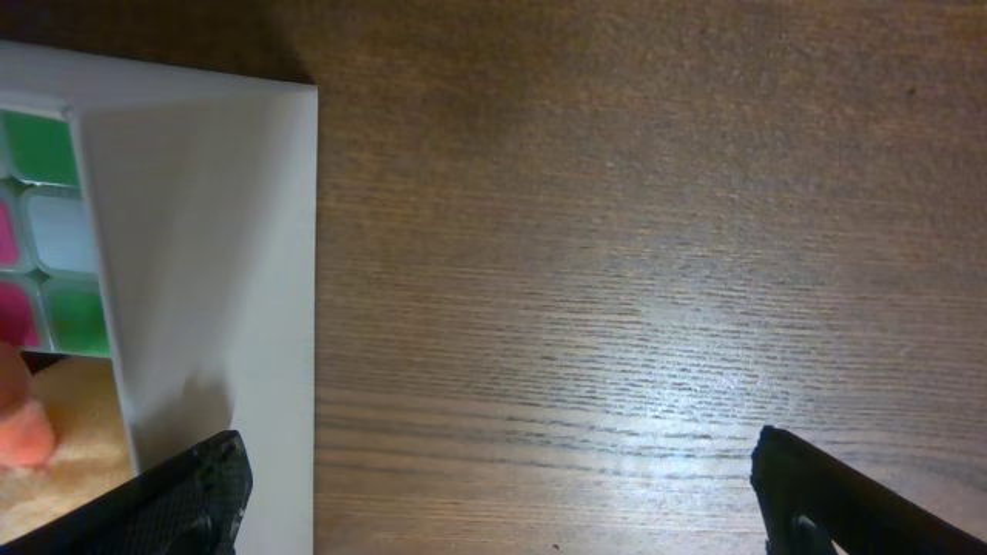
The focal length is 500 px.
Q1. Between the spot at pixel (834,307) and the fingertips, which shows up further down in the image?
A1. The fingertips

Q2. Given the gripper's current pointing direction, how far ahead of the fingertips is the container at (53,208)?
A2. 0.7 inches

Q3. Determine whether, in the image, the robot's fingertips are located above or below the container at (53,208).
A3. Below

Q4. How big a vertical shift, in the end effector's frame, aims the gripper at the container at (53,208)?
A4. Up by 1.7 inches

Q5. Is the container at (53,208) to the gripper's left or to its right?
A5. Left

